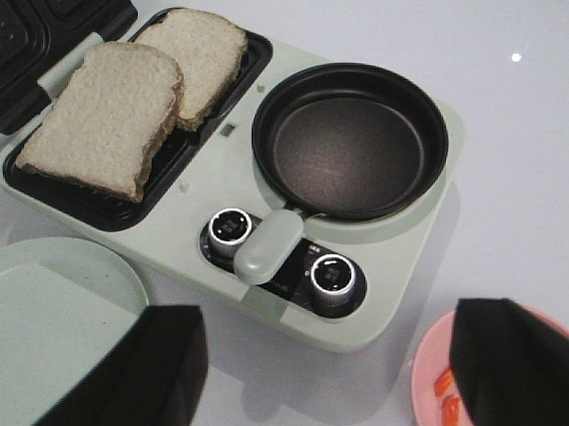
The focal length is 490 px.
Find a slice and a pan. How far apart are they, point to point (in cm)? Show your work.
Slice: pixel (112, 118), depth ~ 40.2 cm
Pan: pixel (351, 138), depth ~ 43.5 cm
Gap across the image ~ 19.8 cm
Depth gap = 43.5 - 40.2 = 3.3 cm
Total distance = sqrt(gap across the image**2 + depth gap**2) = sqrt(19.8**2 + 3.3**2) = 20.1 cm
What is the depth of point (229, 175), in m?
0.41
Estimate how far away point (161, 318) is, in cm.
10.9
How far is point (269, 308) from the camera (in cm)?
34.8
